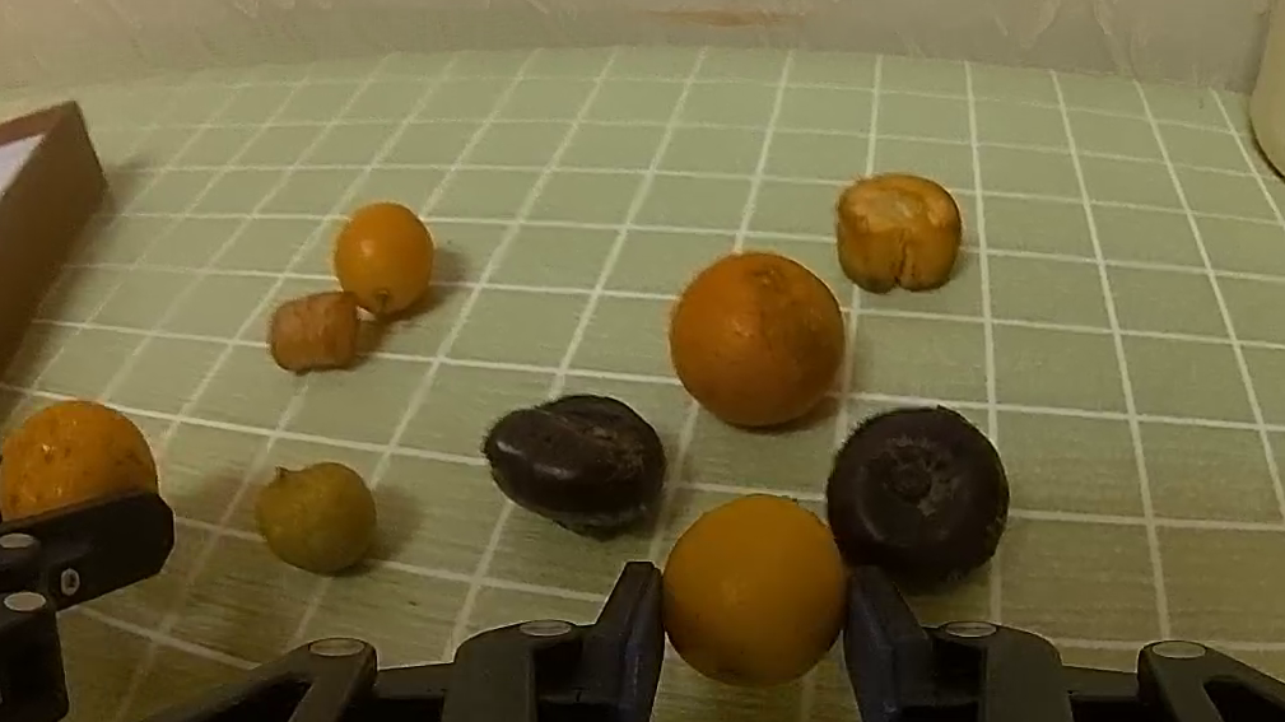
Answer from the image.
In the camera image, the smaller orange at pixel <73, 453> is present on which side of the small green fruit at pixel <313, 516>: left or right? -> left
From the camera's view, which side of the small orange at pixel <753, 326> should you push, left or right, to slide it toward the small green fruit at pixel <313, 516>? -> right
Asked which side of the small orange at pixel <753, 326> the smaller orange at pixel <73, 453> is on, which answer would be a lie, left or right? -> right
